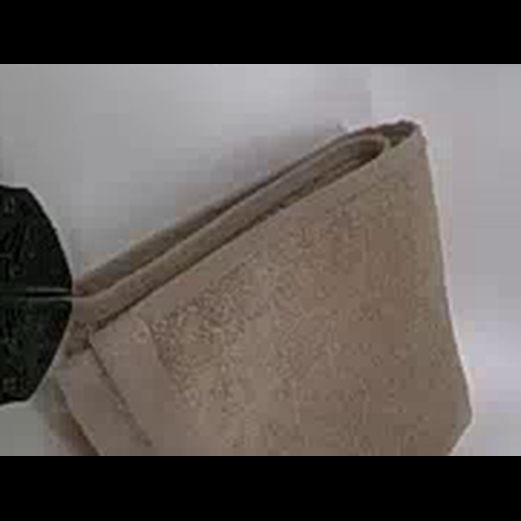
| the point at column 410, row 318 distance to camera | 12.0 inches. |
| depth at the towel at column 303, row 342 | 10.0 inches. |
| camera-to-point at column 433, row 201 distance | 12.3 inches. |
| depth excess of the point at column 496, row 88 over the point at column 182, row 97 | 7.0 inches. |
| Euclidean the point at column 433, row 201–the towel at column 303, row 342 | 4.3 inches. |
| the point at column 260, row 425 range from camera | 9.5 inches. |
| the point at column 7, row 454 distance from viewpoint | 8.3 inches. |
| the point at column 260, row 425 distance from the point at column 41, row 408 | 3.2 inches. |
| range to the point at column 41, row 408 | 8.6 inches. |
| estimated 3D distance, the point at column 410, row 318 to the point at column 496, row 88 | 8.2 inches. |
